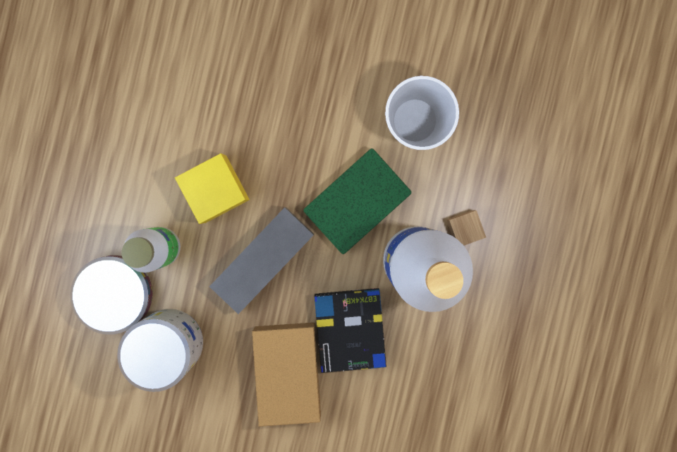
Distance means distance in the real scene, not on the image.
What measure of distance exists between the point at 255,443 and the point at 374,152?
1.152 ft

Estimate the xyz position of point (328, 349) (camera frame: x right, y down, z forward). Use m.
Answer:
(-0.011, 0.135, 1.125)

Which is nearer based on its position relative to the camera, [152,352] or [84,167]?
[152,352]

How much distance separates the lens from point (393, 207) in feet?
3.684

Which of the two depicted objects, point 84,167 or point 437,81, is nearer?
point 437,81

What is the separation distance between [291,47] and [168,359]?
36.9cm

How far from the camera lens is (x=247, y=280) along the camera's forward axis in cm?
111.4

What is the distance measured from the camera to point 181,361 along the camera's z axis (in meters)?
1.043

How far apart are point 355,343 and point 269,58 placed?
329 millimetres

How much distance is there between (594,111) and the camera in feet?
3.765

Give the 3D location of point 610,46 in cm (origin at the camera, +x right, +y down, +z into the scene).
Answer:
(30.2, -19.9, 114.6)

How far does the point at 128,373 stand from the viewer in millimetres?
1043

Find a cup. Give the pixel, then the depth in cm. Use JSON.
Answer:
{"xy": [422, 112], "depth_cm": 114.3}

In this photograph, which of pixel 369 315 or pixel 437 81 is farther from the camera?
pixel 369 315

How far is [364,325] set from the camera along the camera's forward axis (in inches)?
44.26

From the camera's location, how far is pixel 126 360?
104.3 centimetres

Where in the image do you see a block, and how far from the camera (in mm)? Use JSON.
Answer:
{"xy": [211, 188], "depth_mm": 1094}

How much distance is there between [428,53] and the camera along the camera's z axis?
114.6cm
